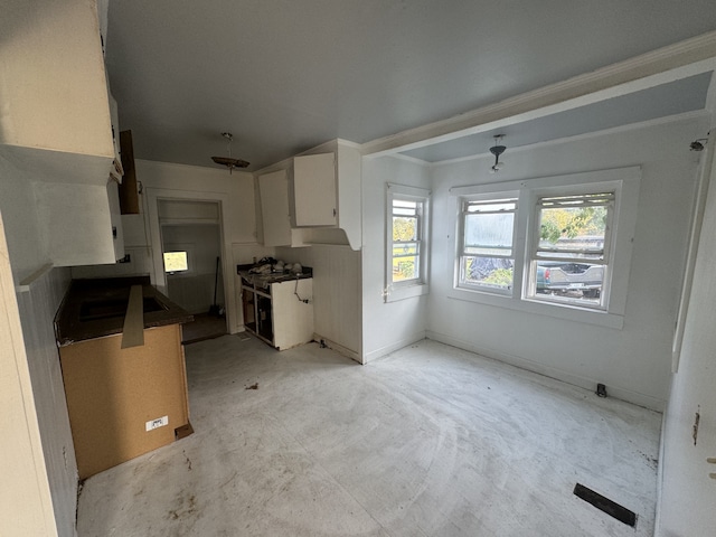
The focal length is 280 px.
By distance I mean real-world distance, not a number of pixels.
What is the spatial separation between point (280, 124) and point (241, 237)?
7.28 ft

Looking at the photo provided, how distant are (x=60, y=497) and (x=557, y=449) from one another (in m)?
2.70

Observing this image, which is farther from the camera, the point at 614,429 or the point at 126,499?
the point at 614,429

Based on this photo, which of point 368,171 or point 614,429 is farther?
point 368,171

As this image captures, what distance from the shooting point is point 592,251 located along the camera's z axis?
2.61 m

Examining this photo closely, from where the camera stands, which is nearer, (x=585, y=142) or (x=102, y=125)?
(x=102, y=125)

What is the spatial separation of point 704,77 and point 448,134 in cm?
141

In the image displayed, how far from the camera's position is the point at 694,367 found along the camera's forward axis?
116 centimetres

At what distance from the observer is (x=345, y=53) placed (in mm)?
1404

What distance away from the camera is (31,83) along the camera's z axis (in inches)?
33.1

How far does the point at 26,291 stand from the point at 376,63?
1.75 metres

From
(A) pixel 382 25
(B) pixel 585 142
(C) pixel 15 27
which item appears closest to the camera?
(C) pixel 15 27

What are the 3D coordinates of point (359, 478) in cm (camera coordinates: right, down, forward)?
(1, 127, 169)

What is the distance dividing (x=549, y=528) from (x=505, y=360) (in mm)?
1928

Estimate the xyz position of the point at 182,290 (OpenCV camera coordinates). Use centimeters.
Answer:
(-319, 40, 511)

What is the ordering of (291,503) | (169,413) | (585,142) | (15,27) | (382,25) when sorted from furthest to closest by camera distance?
(585,142) → (169,413) → (291,503) → (382,25) → (15,27)

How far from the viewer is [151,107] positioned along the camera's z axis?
79.7 inches

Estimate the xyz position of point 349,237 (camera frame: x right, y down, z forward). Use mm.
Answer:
(-88, -323, 2941)

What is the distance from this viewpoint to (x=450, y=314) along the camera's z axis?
12.0ft

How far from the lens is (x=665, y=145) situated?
217 cm

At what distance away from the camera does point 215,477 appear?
1.71m

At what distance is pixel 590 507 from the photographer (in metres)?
1.52

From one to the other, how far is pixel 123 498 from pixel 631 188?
4.15 m
